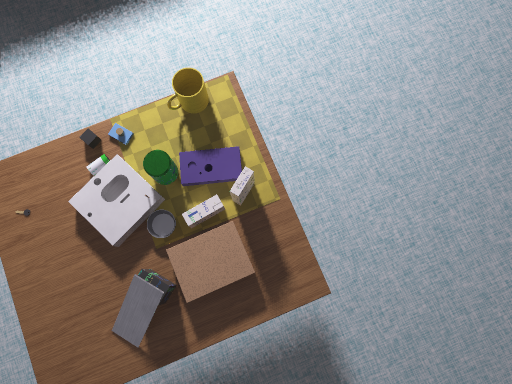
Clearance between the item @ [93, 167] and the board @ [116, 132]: 5.5 centimeters
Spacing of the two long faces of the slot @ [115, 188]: 4.8 centimeters
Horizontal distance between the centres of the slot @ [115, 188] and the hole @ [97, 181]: 5.3 centimeters
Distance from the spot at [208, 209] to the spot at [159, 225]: 15.8 centimeters
